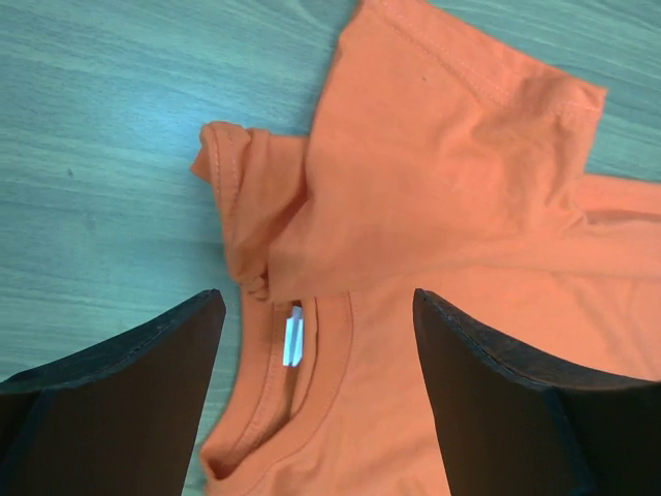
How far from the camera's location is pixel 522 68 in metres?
0.233

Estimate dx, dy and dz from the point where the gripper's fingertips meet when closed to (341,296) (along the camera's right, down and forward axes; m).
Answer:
(0.010, 0.008, 0.088)

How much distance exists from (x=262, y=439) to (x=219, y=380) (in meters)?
0.048

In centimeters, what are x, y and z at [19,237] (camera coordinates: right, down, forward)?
(-15.5, -0.8, 19.7)

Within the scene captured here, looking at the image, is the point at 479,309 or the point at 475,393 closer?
the point at 475,393

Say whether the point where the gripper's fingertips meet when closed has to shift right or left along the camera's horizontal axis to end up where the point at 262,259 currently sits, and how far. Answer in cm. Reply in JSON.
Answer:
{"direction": "left", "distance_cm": 3.0}

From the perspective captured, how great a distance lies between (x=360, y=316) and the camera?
0.245 metres

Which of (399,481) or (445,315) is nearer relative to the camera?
(445,315)

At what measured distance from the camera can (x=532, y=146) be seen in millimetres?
242

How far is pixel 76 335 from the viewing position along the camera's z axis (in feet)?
0.697

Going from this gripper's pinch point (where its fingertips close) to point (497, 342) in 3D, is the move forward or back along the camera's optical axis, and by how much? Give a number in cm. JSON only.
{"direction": "back", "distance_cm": 5.6}

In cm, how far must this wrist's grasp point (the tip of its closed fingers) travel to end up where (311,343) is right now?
9.0

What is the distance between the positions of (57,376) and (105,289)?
0.154 metres

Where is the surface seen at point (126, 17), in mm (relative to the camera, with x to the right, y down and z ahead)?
(-97, -111, 187)

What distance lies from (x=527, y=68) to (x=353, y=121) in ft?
0.359

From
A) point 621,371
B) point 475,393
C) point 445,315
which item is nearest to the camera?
point 475,393

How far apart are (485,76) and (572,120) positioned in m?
0.054

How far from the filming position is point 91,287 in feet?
0.686

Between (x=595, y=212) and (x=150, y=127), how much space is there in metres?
0.274

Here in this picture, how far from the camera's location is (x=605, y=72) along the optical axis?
24.6 centimetres

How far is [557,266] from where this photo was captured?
10.41 inches

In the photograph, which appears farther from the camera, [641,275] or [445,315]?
[641,275]

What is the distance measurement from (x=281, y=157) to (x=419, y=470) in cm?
22.8

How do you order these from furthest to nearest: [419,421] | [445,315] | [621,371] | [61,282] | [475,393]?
[621,371]
[419,421]
[61,282]
[445,315]
[475,393]

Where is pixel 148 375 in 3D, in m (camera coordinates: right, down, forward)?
(-0.039, 0.026, 0.085)

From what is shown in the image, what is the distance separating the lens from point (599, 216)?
26.4cm

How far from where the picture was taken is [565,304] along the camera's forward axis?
27.4 cm
